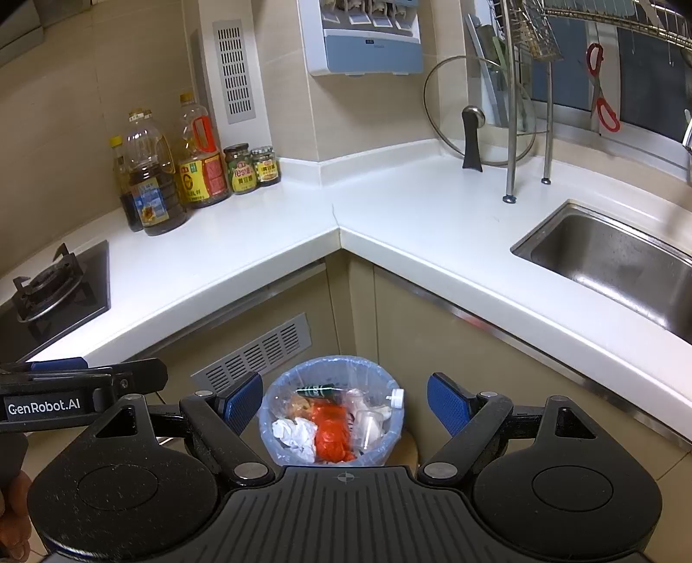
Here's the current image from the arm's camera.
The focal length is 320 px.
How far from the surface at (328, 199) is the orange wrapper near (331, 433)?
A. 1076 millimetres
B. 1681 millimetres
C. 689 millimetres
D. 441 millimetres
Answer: D
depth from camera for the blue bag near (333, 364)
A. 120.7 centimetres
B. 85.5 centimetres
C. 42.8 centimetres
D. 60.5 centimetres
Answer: D
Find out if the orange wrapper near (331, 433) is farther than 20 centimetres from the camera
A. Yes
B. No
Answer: A
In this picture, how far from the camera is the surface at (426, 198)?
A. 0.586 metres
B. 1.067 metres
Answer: A
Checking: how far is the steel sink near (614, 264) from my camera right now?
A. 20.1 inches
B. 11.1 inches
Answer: A
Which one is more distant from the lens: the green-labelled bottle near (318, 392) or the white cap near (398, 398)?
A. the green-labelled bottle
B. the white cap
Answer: A
